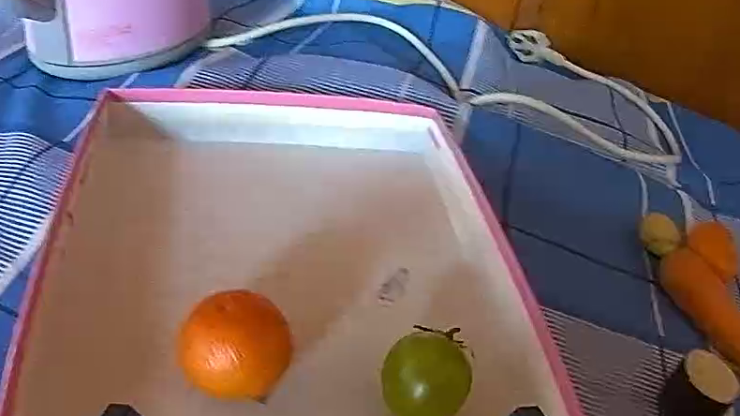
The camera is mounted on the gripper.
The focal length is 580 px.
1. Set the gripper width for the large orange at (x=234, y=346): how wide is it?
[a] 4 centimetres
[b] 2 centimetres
a
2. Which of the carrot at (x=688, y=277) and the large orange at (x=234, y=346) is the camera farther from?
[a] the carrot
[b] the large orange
a
